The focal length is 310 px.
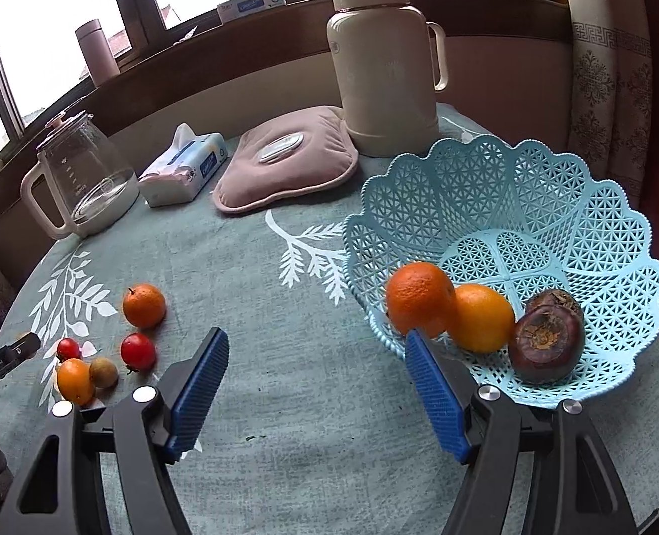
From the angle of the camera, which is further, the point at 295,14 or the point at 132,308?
the point at 295,14

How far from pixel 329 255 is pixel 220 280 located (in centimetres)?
9.6

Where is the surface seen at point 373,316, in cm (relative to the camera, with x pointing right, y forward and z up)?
(2.1, 14.1, -2.3)

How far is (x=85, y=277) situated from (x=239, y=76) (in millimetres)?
439

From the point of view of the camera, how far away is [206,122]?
1.727 ft

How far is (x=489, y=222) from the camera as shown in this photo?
0.225 m

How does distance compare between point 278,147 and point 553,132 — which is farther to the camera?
point 553,132

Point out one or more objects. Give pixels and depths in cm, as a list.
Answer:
- cream thermos (381, 56): 26.8 cm
- blue lattice basket (569, 206): 18.7 cm

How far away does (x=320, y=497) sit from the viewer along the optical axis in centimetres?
12.5

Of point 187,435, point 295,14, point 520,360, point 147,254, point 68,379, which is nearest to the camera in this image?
point 187,435

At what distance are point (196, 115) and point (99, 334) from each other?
0.463 metres

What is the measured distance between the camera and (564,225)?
0.190m

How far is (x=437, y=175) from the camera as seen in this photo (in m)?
0.230

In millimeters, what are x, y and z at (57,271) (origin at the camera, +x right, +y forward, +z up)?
(-410, 332, -11)

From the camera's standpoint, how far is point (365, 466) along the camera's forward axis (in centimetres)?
13.3

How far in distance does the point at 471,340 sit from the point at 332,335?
0.285 feet

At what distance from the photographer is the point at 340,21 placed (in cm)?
25.3

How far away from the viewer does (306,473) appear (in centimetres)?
13.6
